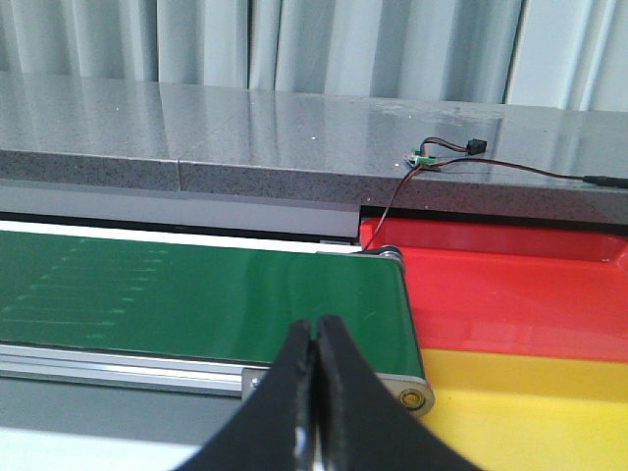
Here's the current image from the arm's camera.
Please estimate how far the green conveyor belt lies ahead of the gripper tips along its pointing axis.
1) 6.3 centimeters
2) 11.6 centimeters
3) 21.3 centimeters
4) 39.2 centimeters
3
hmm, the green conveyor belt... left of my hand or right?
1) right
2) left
2
